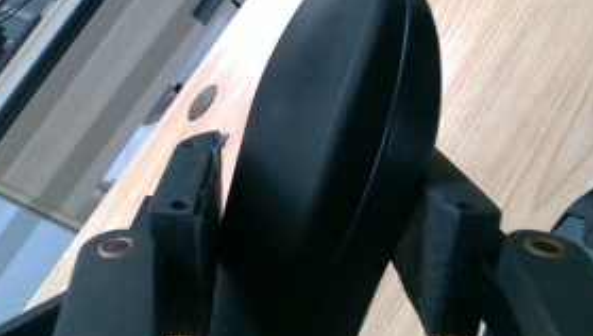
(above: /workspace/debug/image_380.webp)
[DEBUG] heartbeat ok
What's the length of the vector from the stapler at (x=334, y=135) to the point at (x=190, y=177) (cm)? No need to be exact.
3

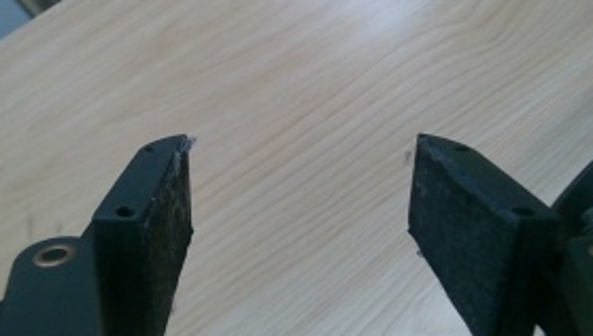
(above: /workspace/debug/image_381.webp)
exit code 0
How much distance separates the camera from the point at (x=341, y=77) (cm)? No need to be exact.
29

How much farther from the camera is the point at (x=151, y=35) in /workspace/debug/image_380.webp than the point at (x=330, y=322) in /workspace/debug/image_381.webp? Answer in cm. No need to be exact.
123

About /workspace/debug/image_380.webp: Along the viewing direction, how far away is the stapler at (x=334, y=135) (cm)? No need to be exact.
7

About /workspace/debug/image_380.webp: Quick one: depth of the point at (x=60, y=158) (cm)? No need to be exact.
140

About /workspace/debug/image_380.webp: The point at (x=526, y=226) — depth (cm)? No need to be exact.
20

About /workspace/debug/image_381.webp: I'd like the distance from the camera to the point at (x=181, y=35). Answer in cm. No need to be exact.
37

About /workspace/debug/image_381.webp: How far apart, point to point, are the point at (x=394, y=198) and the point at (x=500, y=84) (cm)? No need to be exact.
9

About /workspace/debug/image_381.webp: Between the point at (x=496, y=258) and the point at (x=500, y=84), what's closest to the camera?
point at (x=496, y=258)

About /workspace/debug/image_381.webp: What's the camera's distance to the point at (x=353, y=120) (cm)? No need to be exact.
27

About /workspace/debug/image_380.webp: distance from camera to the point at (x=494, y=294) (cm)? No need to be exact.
7

